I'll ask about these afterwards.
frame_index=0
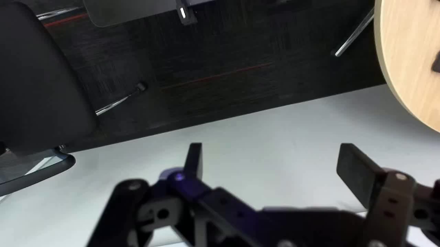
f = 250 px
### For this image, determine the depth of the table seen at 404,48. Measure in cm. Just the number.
54.2

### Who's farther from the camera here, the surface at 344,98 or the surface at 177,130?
surface at 177,130

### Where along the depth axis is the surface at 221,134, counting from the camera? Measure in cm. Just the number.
117.0

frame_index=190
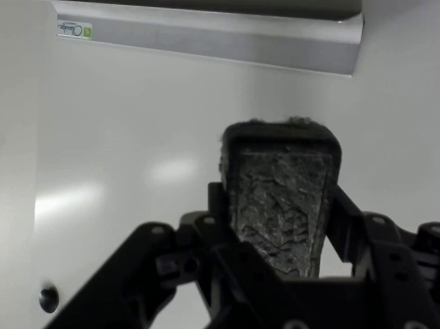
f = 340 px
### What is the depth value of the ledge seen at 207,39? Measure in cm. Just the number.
28.6

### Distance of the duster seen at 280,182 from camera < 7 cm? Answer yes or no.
No

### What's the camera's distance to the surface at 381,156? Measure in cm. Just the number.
24.3

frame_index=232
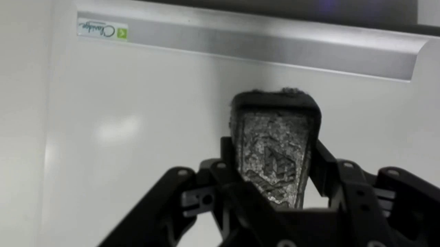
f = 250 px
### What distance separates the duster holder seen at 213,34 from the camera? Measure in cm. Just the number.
22.3

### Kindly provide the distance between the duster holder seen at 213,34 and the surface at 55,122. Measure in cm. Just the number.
18.1

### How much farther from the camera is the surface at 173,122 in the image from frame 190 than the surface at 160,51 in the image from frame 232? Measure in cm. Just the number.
7.7

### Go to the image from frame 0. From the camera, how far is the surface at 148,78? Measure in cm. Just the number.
134.3

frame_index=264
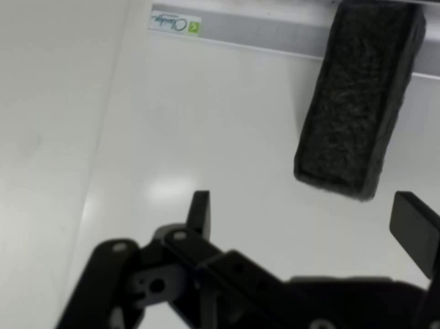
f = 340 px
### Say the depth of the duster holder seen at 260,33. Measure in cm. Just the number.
26.1

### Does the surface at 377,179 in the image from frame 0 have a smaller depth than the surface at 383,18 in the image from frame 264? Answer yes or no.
Yes

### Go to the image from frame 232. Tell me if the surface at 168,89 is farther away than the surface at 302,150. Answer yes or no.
Yes

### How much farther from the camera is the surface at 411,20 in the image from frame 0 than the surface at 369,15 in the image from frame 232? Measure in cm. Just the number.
30.9

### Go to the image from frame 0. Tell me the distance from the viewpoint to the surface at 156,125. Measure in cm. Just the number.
145.8

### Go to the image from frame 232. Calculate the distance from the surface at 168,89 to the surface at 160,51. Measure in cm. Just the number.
3.5

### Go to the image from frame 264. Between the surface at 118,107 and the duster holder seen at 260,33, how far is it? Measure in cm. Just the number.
14.4

